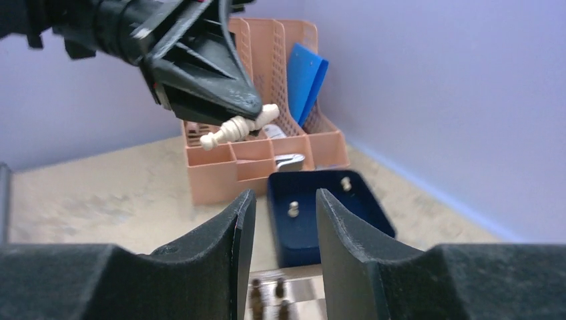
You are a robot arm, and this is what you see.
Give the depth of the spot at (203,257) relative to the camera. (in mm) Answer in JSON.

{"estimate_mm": 62}

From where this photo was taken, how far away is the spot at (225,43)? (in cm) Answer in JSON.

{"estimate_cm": 23.3}

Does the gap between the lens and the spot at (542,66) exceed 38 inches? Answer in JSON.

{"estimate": false}

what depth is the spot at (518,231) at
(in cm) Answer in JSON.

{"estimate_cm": 53.3}

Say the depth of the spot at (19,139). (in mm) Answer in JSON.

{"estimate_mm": 577}

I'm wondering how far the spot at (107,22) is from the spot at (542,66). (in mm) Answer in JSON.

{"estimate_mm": 582}

